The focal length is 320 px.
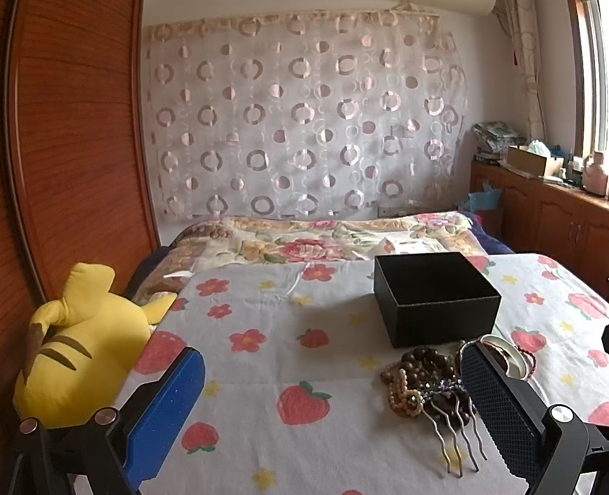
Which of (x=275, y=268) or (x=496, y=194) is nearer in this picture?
(x=275, y=268)

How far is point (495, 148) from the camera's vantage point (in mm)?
1861

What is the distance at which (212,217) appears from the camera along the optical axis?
2240 millimetres

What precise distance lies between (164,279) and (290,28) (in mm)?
1810

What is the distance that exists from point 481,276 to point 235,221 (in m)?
1.289

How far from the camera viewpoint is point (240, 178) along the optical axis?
7.038 ft

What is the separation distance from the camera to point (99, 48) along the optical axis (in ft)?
2.453

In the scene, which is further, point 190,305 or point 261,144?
point 261,144

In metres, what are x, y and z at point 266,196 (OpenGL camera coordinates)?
(-0.270, 0.359, -2.201)

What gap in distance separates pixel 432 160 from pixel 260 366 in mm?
2163

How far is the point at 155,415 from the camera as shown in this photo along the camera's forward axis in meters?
0.073

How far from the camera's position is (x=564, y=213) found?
48.13 inches

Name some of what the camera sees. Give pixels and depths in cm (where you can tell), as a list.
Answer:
- wooden wardrobe (50,140)
- metal hair comb (453,419): 22.6 cm
- pale jade bangle (507,354)
- yellow plush toy (76,346): 46.9 cm

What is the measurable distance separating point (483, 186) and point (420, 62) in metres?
0.995

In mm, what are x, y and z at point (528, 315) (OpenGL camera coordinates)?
(300, -91, -344)

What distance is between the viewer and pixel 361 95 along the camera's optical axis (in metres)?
1.956

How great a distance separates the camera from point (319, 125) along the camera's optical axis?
2.033 meters

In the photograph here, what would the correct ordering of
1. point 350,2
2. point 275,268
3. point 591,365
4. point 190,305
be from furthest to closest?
point 350,2, point 275,268, point 190,305, point 591,365
